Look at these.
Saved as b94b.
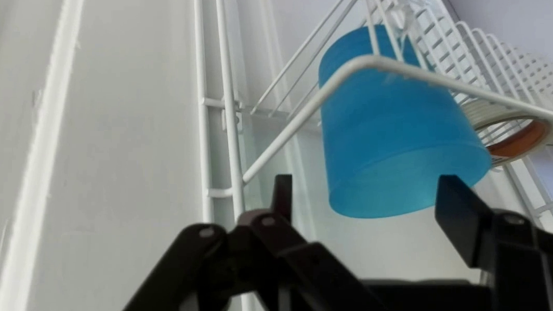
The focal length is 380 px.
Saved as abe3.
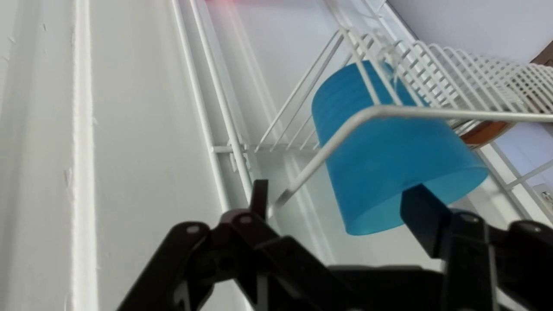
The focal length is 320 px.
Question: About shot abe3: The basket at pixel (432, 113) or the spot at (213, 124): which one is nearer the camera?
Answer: Looking at the basket at pixel (432, 113) and the spot at (213, 124), what sits nearer the lens is the basket at pixel (432, 113).

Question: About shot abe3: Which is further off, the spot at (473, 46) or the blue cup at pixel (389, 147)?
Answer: Between the spot at (473, 46) and the blue cup at pixel (389, 147), the one lying at greater depth is the spot at (473, 46).

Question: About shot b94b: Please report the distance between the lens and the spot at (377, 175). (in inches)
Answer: The camera's distance to the spot at (377, 175) comes out to 6.5 in.

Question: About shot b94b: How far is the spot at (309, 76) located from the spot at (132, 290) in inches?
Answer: The straight-line distance between the spot at (309, 76) and the spot at (132, 290) is 8.5 in.

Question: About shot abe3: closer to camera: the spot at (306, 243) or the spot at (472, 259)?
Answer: Between the spot at (472, 259) and the spot at (306, 243), the nearer to the camera turns out to be the spot at (472, 259).

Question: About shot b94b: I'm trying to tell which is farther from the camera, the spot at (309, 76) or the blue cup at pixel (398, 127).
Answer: Between the spot at (309, 76) and the blue cup at pixel (398, 127), the one lying at greater depth is the spot at (309, 76).

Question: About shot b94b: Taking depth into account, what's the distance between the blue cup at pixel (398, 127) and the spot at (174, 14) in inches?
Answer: In the real scene, the blue cup at pixel (398, 127) and the spot at (174, 14) are separated by 7.9 in, point to point.

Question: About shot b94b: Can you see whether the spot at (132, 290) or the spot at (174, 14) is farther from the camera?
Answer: Between the spot at (132, 290) and the spot at (174, 14), the object deeper in the scene is the spot at (174, 14).

